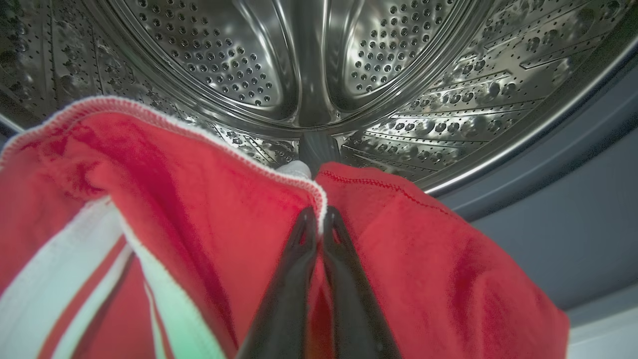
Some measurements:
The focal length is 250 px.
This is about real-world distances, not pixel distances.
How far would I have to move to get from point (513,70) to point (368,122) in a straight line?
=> roughly 194 millimetres
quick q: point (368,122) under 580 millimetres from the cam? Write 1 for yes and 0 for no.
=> 1
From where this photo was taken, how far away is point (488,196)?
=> roughly 122 millimetres
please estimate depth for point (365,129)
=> roughly 392 millimetres
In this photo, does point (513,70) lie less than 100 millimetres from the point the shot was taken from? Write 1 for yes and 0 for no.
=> 0
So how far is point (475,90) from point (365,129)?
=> roughly 157 millimetres
